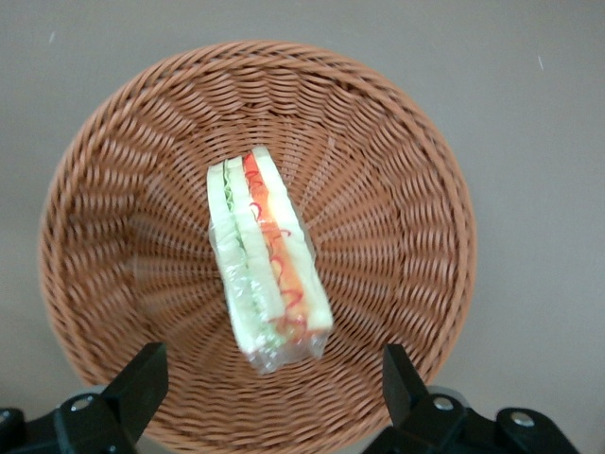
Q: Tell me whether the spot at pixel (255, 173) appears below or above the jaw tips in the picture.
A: Above.
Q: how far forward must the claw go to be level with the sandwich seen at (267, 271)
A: 1.1 inches.
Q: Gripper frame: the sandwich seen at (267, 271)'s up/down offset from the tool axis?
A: Up by 1.1 inches.
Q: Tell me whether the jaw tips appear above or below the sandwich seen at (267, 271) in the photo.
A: Below.
